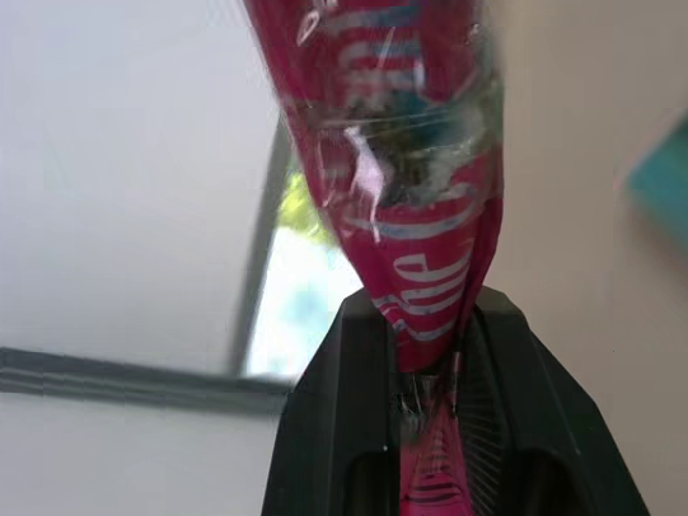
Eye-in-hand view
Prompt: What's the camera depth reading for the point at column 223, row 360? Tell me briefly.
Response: Approximately 653 millimeters.

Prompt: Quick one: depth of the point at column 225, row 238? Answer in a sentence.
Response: I'd say 663 millimeters.

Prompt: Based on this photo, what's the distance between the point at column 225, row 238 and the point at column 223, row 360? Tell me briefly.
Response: Around 158 millimeters, point to point.

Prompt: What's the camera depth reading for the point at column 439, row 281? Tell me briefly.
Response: Roughly 63 millimeters.

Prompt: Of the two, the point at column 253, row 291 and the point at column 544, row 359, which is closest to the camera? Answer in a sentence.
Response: The point at column 544, row 359 is closer to the camera.

